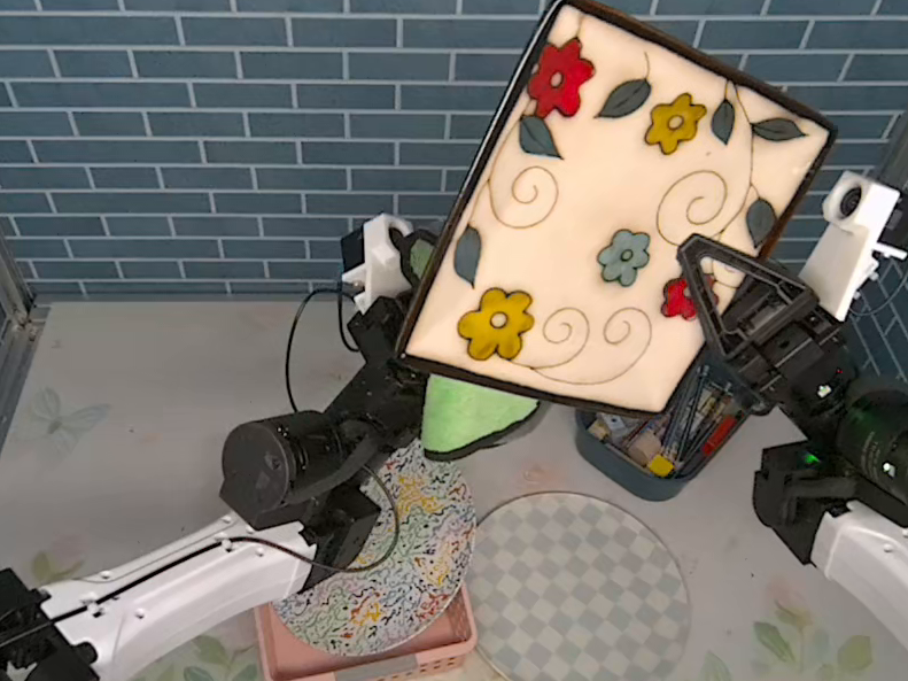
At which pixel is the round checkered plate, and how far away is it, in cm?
(579, 600), 93.7 cm
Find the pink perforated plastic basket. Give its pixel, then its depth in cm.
(295, 670), 87.0 cm
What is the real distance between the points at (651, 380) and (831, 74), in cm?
67.7
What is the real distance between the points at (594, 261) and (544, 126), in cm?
9.2
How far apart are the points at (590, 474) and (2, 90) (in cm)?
84.6
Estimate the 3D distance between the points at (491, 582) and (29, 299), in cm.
79.9
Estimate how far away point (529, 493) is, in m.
1.03
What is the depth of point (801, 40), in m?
0.97
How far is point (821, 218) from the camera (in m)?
0.53
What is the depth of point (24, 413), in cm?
110.5
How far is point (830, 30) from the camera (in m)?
0.96
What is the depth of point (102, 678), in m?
0.44
